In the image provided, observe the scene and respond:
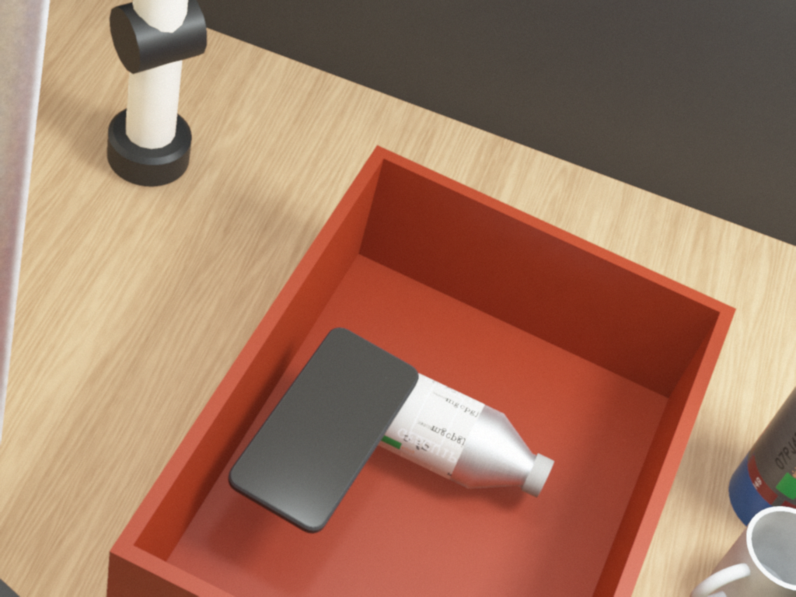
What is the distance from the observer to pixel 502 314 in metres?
1.187

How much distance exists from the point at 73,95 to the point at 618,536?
1.959 ft

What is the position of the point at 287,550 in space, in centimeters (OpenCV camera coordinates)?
(-7.8, 17.8, 102.8)

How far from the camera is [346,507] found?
3.473 feet

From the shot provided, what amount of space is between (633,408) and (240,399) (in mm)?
339

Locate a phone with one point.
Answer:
(323, 430)

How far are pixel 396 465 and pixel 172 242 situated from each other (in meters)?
0.265

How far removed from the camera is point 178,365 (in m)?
1.110

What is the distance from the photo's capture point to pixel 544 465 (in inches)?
41.68

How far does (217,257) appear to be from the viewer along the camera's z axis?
118.0 centimetres

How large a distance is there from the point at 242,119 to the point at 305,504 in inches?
16.79

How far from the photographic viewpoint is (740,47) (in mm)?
1176

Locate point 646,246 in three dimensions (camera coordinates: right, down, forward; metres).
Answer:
(0.218, -0.045, 1.278)

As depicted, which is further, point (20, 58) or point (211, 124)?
point (211, 124)

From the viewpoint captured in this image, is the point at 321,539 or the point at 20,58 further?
the point at 321,539

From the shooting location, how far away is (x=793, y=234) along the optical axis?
1.303 meters

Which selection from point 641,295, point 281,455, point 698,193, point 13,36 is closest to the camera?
point 13,36

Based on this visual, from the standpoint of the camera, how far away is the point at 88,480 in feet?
3.398
